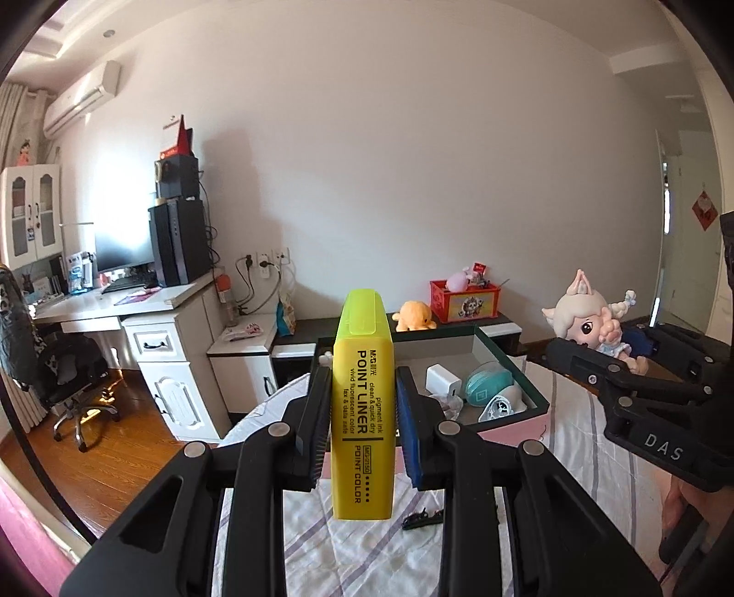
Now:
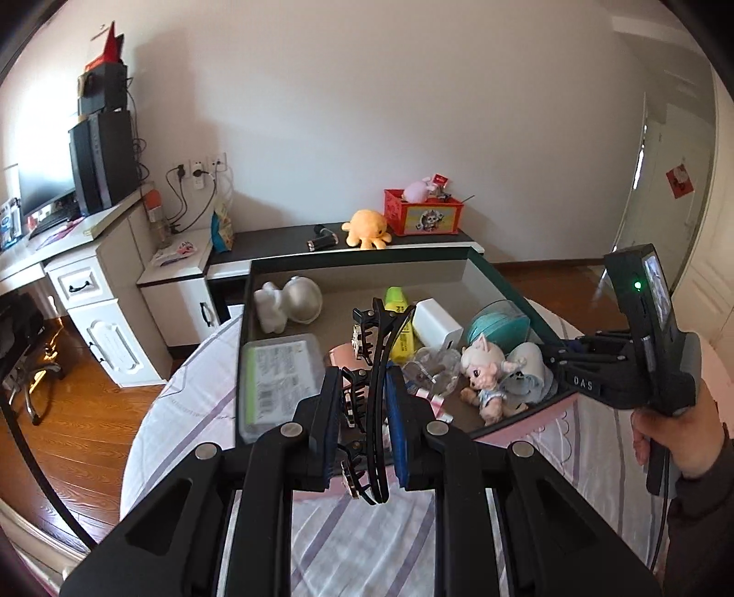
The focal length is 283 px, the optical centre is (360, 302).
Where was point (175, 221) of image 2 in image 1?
[243, 304]
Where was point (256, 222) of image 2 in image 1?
[316, 311]
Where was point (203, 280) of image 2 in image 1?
[268, 358]
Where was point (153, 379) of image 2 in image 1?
[211, 438]
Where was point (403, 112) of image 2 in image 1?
[440, 207]
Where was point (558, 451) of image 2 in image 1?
hidden
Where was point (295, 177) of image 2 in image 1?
[350, 271]
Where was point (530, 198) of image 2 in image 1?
[565, 272]
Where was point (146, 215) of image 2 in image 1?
[217, 296]
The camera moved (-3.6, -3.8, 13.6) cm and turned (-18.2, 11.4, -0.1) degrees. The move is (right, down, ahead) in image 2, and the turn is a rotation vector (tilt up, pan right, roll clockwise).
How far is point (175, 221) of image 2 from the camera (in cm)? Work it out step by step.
Match in image 1: (243, 304)
Lens distortion: too large to triangulate
Estimated depth ≈ 104.5 cm
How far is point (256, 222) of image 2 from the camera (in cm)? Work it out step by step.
Match in image 1: (316, 311)
Lens distortion: too large to triangulate
Estimated depth ≈ 120.6 cm
